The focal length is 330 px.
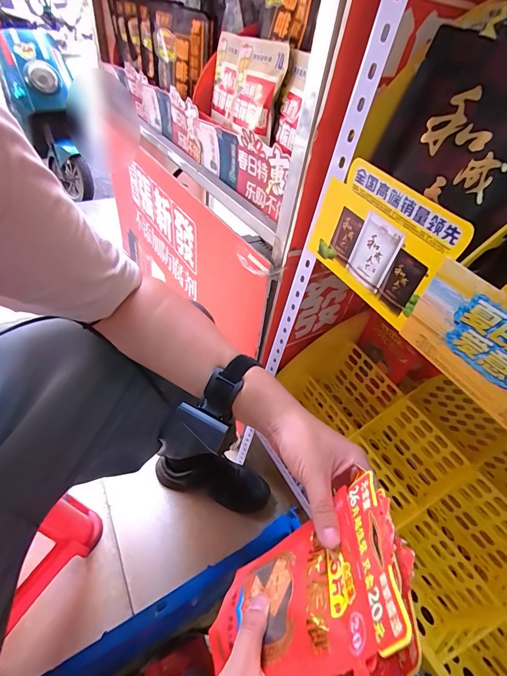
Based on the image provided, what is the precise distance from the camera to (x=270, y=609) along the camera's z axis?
11.60 inches

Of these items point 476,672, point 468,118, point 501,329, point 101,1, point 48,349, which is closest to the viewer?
point 501,329

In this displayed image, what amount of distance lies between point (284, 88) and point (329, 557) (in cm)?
53.8

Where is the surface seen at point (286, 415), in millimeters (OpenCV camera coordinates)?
(34, 79, 342)

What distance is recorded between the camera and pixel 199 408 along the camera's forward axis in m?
0.378

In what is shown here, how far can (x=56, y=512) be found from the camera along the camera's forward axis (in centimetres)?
63.7

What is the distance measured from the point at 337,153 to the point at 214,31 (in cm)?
50.7

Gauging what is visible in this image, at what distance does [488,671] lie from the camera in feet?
1.689

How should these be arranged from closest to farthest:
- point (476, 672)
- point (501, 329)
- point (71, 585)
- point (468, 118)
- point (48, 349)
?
point (501, 329) → point (468, 118) → point (48, 349) → point (476, 672) → point (71, 585)

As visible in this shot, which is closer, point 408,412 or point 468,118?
point 468,118

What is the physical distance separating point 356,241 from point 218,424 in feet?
0.803

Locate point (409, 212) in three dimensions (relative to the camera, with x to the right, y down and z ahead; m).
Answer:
(0.135, -0.109, 0.290)

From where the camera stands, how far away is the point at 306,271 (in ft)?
1.438

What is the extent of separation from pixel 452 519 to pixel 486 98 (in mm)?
652

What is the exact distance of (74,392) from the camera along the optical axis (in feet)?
1.306

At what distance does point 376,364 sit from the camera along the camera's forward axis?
0.663 metres

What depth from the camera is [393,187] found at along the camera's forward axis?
0.969 ft

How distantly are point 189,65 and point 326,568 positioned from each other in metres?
0.801

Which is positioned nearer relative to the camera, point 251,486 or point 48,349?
point 48,349

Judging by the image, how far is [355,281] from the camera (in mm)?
367

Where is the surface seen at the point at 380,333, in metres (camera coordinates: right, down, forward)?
(0.246, -0.008, 0.647)

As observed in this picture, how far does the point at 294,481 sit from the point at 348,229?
500 millimetres
